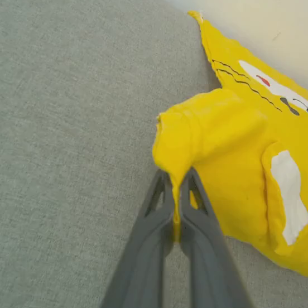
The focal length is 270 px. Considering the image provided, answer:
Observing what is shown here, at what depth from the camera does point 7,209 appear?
186mm

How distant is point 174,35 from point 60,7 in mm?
132

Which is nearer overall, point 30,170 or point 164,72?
point 30,170

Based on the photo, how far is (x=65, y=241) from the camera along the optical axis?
0.192 meters

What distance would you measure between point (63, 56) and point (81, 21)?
55mm

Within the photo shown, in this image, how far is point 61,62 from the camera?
243 mm

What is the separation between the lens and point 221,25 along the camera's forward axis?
512 mm

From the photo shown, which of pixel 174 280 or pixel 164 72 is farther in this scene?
pixel 164 72

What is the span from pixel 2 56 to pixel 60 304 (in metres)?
0.186

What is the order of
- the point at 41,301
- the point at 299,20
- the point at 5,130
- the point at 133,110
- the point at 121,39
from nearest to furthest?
1. the point at 41,301
2. the point at 5,130
3. the point at 133,110
4. the point at 121,39
5. the point at 299,20

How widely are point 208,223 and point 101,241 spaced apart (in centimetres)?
14.0

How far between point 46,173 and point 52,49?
0.115 m

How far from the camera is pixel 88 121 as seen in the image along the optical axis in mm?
229

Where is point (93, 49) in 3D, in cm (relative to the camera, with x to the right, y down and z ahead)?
(-5.7, -10.0, 26.5)

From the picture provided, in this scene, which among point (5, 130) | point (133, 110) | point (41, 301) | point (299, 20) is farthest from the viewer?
point (299, 20)

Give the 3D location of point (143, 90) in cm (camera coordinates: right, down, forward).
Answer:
(-1.0, -6.1, 26.6)

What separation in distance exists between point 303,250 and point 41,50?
10.42 inches

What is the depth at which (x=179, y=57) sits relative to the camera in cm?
31.7

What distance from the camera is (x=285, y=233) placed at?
0.601ft

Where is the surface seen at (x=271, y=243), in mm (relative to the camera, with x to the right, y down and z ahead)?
(82, 63, 189)

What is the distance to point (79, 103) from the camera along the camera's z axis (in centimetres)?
23.2

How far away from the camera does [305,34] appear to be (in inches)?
19.06

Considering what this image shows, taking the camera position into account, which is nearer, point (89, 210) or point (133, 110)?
point (89, 210)
